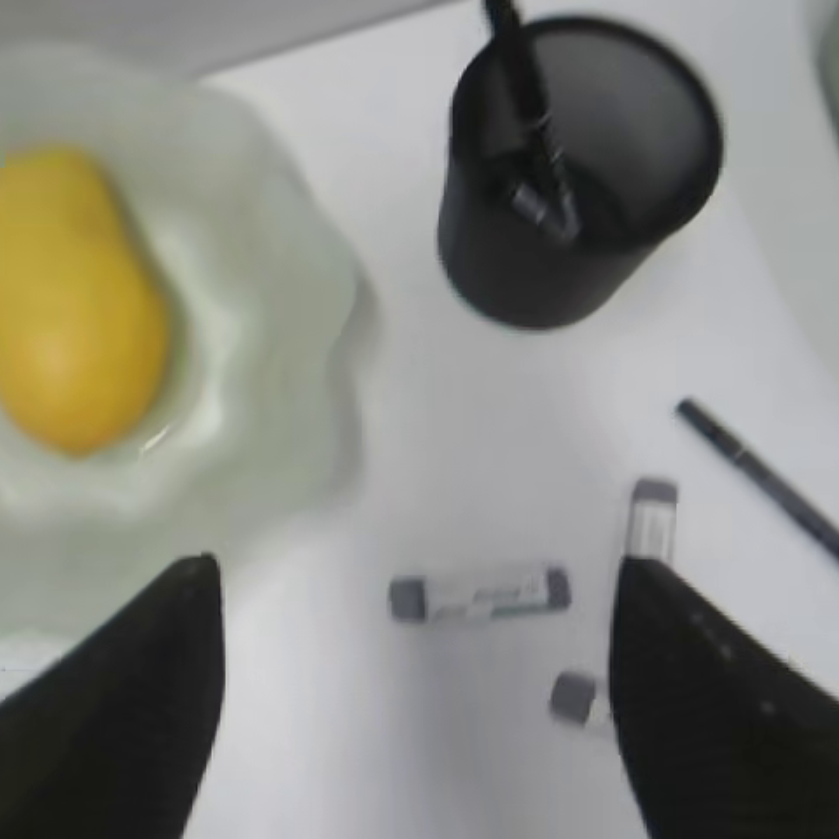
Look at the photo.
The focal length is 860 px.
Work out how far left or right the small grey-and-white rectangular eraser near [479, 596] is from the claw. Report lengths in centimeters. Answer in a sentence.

With respect to the gripper tips, the lateral displacement of the small grey-and-white rectangular eraser near [479, 596] is 2.7 centimeters right.

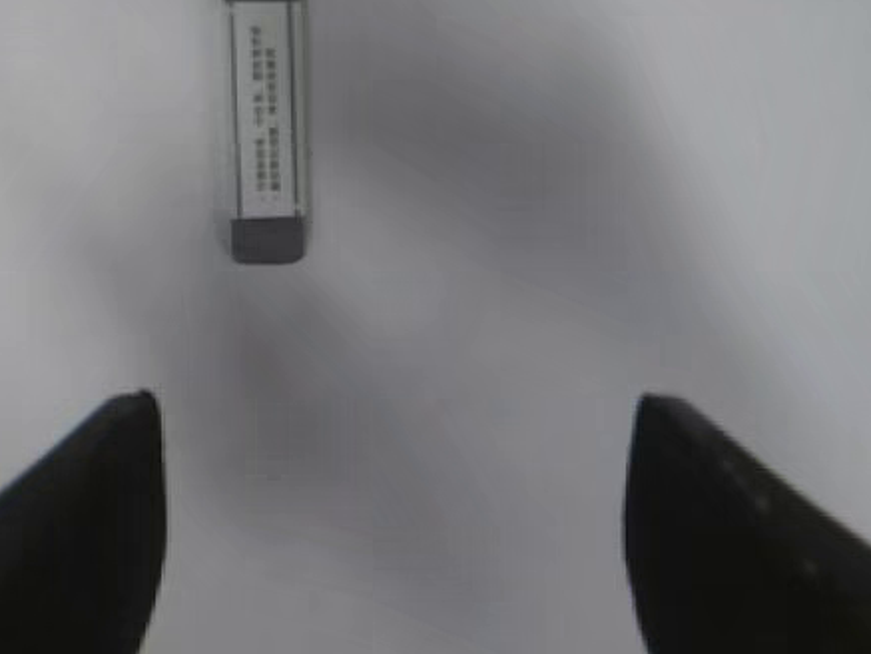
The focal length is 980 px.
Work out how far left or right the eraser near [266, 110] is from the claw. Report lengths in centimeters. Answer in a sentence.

With respect to the gripper tips, the lateral displacement of the eraser near [266, 110] is 2.5 centimeters left.

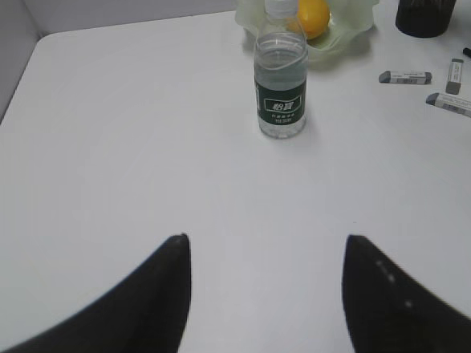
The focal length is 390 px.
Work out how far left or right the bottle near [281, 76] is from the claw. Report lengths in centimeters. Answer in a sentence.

With respect to the gripper tips, the lateral displacement of the bottle near [281, 76] is 2.1 centimeters right.

